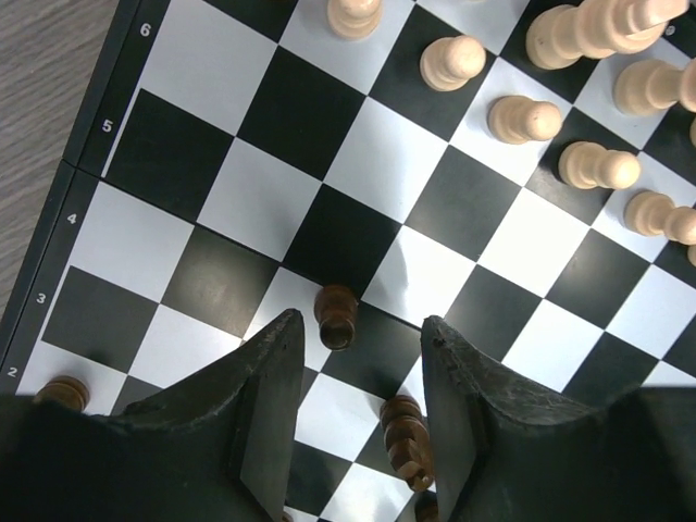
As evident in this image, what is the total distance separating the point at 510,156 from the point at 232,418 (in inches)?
5.11

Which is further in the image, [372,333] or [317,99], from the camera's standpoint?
[372,333]

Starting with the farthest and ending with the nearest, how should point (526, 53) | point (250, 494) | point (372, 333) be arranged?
point (372, 333)
point (526, 53)
point (250, 494)

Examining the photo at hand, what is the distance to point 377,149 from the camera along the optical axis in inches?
6.17

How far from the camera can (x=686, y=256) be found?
17.5 centimetres

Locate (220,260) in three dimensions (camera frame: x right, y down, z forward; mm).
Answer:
(-44, 0, 165)

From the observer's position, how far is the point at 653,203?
6.26 inches

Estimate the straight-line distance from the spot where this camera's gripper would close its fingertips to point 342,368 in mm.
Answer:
38

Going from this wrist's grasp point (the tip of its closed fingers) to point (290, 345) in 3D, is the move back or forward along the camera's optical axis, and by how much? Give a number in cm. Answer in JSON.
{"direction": "back", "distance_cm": 2.9}

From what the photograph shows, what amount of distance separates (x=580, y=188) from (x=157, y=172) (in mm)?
143

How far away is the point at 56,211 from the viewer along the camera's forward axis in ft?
0.516

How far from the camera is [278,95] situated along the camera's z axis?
0.493ft

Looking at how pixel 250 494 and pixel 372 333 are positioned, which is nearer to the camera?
pixel 250 494

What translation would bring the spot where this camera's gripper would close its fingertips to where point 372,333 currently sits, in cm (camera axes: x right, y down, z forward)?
(0.5, 0.8, 2.7)

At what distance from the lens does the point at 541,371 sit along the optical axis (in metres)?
0.186

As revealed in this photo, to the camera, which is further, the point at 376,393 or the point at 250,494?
the point at 376,393

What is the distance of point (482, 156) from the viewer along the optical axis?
0.159m

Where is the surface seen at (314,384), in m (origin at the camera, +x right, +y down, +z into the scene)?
(-0.013, 0.047, 0.181)

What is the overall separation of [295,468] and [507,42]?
0.176 m

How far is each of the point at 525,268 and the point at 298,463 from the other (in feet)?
0.391

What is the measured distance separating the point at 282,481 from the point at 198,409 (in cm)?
4.9

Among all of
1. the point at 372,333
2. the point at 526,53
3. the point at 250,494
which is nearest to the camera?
the point at 250,494

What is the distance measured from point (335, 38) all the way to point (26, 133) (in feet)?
0.362

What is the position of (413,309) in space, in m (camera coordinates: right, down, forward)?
(0.025, 0.018, 0.174)

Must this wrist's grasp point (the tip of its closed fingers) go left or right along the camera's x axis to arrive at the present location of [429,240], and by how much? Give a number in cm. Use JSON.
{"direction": "right", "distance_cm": 2.5}

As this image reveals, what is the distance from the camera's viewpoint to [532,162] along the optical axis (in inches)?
6.33

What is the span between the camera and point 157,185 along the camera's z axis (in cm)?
15.6
